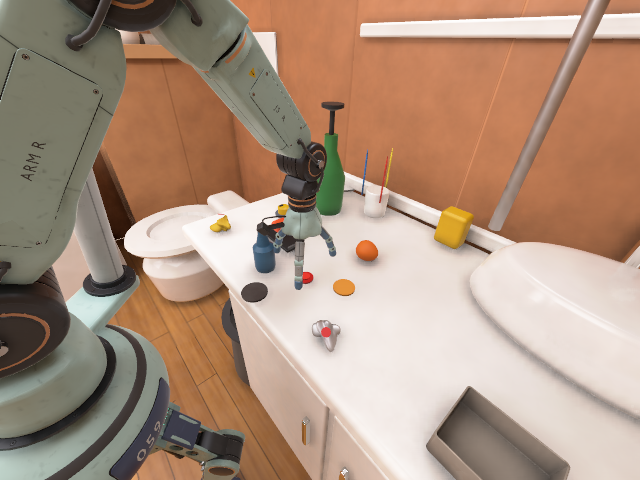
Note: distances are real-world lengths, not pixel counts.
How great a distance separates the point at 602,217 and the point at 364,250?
1.987 feet

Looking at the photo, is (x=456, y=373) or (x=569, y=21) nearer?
(x=456, y=373)

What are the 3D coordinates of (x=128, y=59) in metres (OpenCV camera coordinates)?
(-1.023, -0.965, 1.477)

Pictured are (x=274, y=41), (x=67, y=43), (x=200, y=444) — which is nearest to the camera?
(x=67, y=43)

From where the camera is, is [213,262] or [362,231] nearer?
[213,262]

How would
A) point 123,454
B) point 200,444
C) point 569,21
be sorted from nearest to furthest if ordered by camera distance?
1. point 123,454
2. point 569,21
3. point 200,444

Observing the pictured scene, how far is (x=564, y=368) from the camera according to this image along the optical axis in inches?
20.15

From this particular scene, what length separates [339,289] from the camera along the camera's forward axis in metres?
0.688

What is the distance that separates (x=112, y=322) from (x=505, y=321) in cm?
192.5

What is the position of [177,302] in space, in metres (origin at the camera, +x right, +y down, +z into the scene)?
(-0.900, 0.395, 1.746)

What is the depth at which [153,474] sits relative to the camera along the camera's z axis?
41.35 inches

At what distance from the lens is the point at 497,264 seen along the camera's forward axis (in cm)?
63.1

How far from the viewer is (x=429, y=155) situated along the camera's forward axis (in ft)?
3.236

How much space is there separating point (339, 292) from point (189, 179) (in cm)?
171.5

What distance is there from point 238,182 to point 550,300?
2.122 m

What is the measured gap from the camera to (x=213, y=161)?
2029mm

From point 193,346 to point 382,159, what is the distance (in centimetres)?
135.7

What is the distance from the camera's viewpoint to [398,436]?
43.5 centimetres

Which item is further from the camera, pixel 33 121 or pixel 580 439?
pixel 580 439

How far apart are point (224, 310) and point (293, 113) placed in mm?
1023

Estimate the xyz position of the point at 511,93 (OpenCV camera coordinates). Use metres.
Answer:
(0.520, -0.397, 0.750)

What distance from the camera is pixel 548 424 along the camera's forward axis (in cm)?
45.5

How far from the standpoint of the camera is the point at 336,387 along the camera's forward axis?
0.495 m
